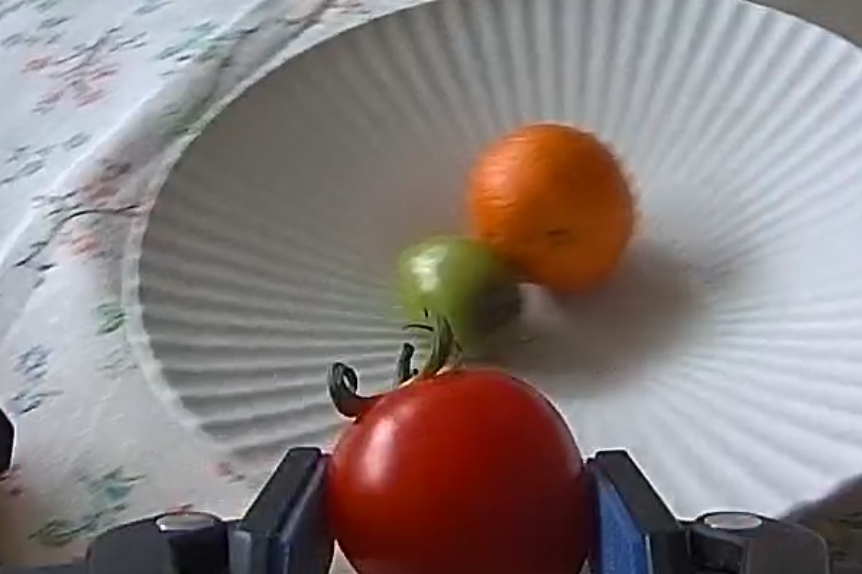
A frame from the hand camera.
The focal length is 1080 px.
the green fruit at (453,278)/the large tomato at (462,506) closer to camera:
the large tomato
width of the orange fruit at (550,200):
4.4 centimetres
